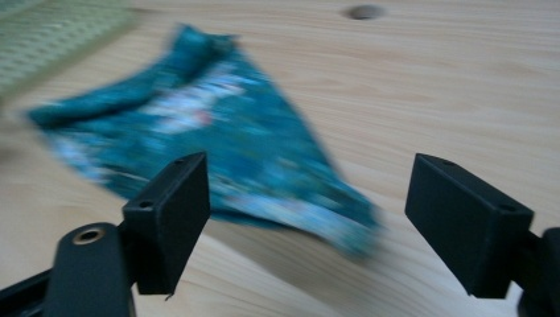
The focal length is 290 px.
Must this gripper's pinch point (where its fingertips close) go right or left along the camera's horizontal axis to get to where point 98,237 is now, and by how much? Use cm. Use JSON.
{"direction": "left", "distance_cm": 4.9}

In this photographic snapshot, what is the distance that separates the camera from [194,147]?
0.819 feet

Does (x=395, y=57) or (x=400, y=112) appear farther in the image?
(x=395, y=57)

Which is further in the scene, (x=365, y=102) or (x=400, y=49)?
(x=400, y=49)

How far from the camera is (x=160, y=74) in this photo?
1.014ft

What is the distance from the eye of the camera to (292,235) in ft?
0.606

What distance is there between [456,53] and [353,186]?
20.2 centimetres

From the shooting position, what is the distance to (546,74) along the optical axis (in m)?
0.250

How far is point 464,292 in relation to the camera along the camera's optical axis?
0.490 feet

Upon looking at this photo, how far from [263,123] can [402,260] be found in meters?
0.153

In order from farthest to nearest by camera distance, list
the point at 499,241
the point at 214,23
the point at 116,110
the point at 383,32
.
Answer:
the point at 214,23 → the point at 383,32 → the point at 116,110 → the point at 499,241

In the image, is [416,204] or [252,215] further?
[252,215]

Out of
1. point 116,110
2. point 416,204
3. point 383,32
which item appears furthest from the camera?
point 383,32

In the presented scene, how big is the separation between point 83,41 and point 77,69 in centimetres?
7.0

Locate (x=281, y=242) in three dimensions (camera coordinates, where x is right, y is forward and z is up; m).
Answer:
(0.002, 0.183, -0.054)

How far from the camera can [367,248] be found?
0.564 feet

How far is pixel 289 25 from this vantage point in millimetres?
391

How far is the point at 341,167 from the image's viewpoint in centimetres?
21.6

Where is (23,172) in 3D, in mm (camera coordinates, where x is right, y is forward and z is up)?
(-240, 267, -13)

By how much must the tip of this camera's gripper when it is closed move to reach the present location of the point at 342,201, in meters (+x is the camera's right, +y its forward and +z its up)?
(0.033, 0.077, -0.022)

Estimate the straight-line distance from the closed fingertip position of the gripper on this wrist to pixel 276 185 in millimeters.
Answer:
95

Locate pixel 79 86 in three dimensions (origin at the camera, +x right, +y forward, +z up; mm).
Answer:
(-255, 364, 92)

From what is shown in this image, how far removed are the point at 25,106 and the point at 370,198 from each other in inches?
16.41

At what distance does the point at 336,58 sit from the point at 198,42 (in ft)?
0.504

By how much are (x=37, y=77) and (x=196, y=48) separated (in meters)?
0.257

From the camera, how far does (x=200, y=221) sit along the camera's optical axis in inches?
3.60

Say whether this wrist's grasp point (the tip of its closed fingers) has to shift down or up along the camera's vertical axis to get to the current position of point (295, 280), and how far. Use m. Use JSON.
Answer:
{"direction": "down", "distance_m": 0.064}
